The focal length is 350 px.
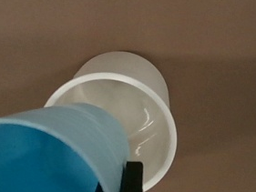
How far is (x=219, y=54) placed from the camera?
0.980 feet

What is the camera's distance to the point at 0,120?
0.440 ft

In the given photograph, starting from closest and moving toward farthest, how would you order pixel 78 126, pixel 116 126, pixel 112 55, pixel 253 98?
pixel 78 126 → pixel 116 126 → pixel 112 55 → pixel 253 98

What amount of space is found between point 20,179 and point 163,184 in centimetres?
18.9

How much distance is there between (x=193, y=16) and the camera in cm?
29.0

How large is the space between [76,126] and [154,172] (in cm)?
11.4

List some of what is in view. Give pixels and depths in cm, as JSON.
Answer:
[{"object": "blue cup", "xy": [15, 177], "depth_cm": 18.5}, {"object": "white mug", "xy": [128, 110], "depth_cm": 31.8}]

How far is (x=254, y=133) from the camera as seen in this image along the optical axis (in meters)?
0.321

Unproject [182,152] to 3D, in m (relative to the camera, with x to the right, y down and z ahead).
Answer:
(0.051, 0.052, 0.334)

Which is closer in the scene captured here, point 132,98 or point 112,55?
point 112,55

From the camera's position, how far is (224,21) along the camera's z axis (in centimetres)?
28.9

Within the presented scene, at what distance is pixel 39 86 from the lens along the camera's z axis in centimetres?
32.5

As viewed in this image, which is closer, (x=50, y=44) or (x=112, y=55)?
(x=112, y=55)

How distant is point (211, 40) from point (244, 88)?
0.053m

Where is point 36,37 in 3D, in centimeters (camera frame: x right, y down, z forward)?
(-8.0, -5.2, 31.0)

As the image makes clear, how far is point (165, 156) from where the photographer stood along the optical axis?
242mm

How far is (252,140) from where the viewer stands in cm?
32.3

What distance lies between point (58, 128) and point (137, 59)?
6.43 inches
